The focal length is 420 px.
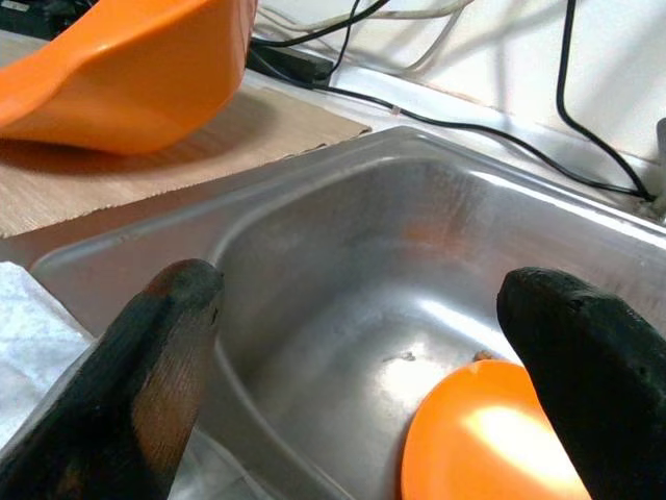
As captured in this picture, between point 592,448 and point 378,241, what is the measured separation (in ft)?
1.115

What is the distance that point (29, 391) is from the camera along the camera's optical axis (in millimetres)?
107

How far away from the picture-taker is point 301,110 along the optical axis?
0.418 meters

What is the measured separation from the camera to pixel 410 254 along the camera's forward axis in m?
0.434

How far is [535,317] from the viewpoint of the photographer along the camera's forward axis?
85mm

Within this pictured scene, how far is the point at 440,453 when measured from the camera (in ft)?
1.045

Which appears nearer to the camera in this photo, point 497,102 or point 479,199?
point 479,199

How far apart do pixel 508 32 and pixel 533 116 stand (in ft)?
0.304

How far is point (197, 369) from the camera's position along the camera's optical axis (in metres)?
0.083

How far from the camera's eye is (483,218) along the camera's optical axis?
40.8cm

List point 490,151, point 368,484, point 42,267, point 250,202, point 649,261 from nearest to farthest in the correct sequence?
1. point 42,267
2. point 250,202
3. point 368,484
4. point 649,261
5. point 490,151

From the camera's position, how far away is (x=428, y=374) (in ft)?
1.315

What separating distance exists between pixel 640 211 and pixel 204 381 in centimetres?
43.8

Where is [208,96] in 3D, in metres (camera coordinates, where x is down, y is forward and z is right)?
(-0.079, 0.224, -0.068)

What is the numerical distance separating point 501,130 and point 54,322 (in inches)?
18.32

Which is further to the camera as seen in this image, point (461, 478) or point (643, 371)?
point (461, 478)

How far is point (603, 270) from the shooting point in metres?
0.377

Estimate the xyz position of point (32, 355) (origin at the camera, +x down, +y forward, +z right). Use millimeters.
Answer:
(32, 115, -85)

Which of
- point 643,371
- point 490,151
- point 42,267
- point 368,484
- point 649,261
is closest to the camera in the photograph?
point 643,371

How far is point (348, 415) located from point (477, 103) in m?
0.372

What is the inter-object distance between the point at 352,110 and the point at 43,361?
0.418 metres

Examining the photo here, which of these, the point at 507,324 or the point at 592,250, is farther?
the point at 592,250

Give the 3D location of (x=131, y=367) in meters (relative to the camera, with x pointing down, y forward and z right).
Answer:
(0.019, 0.062, -0.030)
